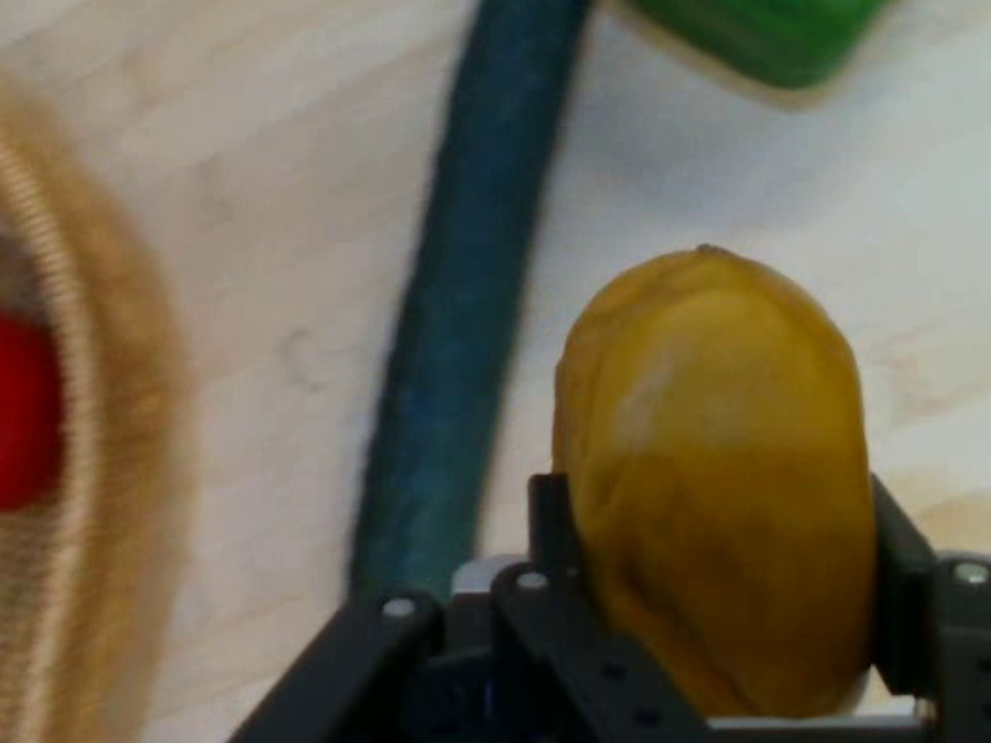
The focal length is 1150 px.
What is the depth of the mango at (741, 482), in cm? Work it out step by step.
Physical size: about 3.9 cm
Edge pixels: (570, 500), (867, 470)
Size in pixels = sqrt((867 - 570)^2 + (500 - 470)^2) = 299 px
Distance = focal length * physical size / size in pixels = 1150 * 3.9 / 299 = 15.0 cm
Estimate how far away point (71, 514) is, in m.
0.31
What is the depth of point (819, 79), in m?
0.32
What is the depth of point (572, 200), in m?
0.36
